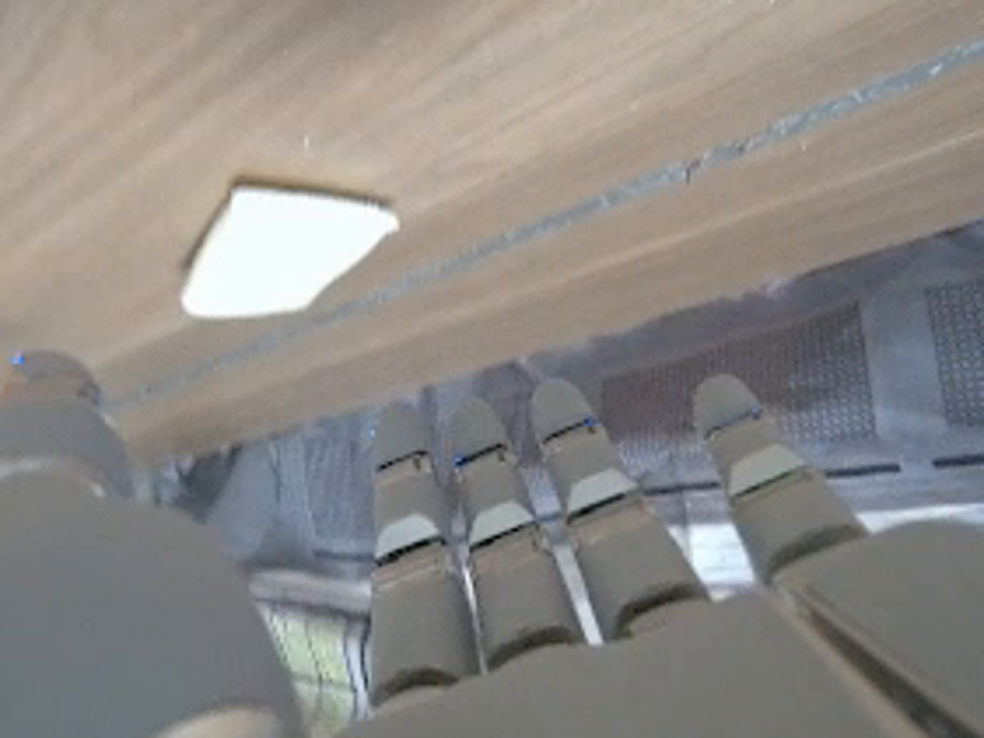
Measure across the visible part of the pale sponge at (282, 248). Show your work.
True size: about 9.1 cm
Endpoints: (194, 248), (376, 248)
Apparent size = 376 - 194 = 182 px
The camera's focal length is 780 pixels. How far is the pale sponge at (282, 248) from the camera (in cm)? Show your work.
Depth = focal length * true size / apparent size = 780 * 9.1 / 182 = 39.0 cm
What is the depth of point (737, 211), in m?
0.46
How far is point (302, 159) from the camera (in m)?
0.33
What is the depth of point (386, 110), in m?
0.30
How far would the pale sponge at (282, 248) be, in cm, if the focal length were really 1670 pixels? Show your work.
Depth = focal length * true size / apparent size = 1670 * 9.1 / 182 = 83.5 cm
